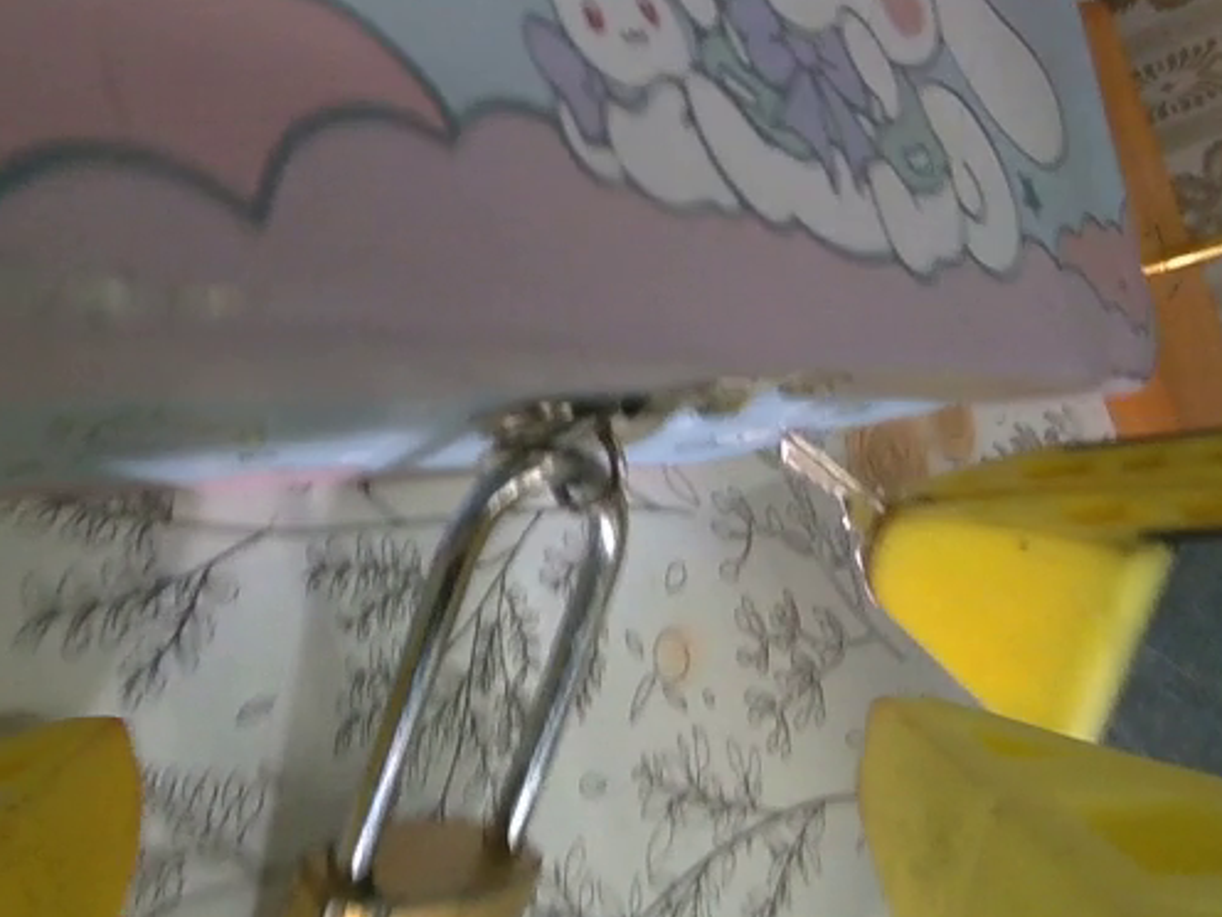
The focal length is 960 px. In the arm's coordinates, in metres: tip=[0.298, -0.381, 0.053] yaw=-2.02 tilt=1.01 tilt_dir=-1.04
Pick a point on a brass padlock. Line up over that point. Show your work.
Brass padlock: pixel (412, 905)
Where the gripper would land: (315, 752)
Gap right in the picture ≈ 0.002 m
Gap up in the picture ≈ -0.016 m
Picture right, in the arm's axes = (cos(yaw), sin(yaw)) = (cos(-2.02), sin(-2.02)) = (-0.434, -0.901)
Picture up, in the arm's axes = (-sin(yaw), cos(yaw)) = (0.901, -0.434)
Move = gap right · picture right + gap up · picture up = 0.002 · (-0.434, -0.901) + (-0.016) · (0.901, -0.434) = (-0.015, 0.005) m
Target = tip + move = (0.298, -0.381) + (-0.015, 0.005) = (0.283, -0.376) m
Length of the move = √((-0.015)² + 0.005²) = 0.016 m
Already lined up (within 0.02 m)? 0.016 < 0.02, so yes
